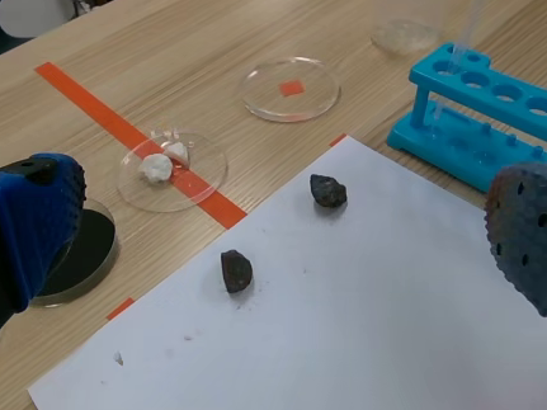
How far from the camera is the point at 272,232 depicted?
35.7 cm

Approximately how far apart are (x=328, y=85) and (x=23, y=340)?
1.074ft

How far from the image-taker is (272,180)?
0.390 metres

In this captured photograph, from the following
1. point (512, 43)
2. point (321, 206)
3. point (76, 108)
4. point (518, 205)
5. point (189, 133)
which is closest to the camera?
point (518, 205)

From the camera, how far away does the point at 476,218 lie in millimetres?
358

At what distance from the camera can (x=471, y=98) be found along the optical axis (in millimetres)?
332

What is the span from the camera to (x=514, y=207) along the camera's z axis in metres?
0.104

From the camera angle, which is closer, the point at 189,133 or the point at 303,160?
the point at 303,160

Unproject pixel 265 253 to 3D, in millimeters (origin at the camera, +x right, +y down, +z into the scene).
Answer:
(-6, 33, 345)

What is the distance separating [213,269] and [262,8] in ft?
1.184

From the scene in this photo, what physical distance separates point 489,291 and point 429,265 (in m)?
0.037

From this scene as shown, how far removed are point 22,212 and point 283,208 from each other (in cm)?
28.8

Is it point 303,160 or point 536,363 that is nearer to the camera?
point 536,363

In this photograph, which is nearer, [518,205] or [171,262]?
[518,205]

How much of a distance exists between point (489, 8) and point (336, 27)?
16.5cm

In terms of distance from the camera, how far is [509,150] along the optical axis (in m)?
0.383

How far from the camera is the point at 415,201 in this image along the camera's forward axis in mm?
370

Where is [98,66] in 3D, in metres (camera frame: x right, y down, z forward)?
(-0.187, -0.148, 0.510)

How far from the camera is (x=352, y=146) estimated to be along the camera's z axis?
1.347ft

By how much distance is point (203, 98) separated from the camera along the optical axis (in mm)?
465

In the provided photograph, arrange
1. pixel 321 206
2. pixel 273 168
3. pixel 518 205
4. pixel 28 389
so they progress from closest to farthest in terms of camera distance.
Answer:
pixel 518 205 → pixel 28 389 → pixel 321 206 → pixel 273 168

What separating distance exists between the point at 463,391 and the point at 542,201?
8.57 inches

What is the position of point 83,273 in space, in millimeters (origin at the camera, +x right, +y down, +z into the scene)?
(-129, 47, 331)
